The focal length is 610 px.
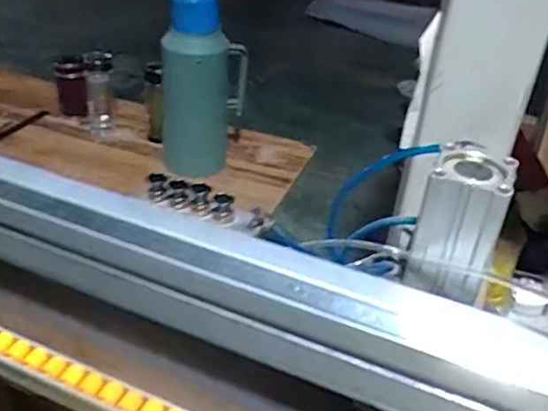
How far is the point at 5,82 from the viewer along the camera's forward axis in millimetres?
1592

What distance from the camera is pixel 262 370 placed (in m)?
0.596

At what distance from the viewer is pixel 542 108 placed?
258.0cm

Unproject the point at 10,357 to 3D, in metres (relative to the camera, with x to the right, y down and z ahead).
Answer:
(-0.334, 0.193, 0.760)

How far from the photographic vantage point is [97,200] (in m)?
0.594

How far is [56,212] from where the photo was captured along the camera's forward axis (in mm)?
598

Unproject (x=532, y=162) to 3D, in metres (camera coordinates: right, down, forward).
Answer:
(0.419, -0.069, 0.996)

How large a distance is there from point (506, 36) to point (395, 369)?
0.505m

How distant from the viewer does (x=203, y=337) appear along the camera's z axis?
1.948 ft

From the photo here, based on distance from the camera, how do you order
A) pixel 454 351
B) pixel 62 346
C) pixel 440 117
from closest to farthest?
1. pixel 454 351
2. pixel 62 346
3. pixel 440 117

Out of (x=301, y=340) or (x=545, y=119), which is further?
(x=545, y=119)

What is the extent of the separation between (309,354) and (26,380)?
1.352 ft

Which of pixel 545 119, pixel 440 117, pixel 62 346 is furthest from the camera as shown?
pixel 545 119

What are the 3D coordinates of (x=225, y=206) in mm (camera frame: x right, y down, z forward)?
(-47, 1, 582)

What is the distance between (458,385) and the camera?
1.622ft

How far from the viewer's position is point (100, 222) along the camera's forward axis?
0.583 metres

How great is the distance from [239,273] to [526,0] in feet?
1.776

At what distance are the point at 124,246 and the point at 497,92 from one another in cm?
55.5

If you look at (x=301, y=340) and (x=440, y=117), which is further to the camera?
(x=440, y=117)

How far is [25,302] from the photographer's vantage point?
743 millimetres

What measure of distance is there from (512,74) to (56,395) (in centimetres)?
72.3

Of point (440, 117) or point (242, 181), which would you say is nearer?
point (440, 117)

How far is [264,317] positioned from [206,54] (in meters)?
0.900
